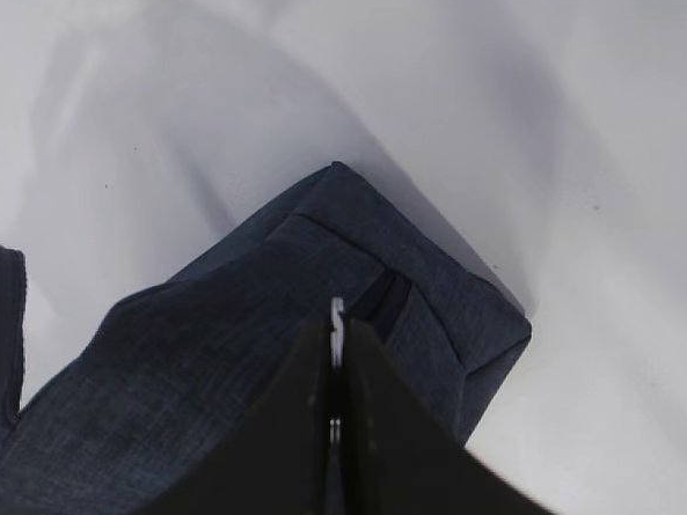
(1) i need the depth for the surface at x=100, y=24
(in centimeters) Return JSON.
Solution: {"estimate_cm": 32.3}
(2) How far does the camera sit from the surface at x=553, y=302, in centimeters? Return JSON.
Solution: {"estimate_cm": 28.0}
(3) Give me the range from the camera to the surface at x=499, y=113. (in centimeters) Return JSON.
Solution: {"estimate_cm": 26.4}
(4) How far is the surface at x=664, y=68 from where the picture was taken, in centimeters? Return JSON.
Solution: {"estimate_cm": 23.6}
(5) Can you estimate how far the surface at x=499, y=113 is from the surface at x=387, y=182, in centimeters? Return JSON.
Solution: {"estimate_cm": 6.4}
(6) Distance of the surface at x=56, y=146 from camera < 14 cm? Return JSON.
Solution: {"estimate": false}
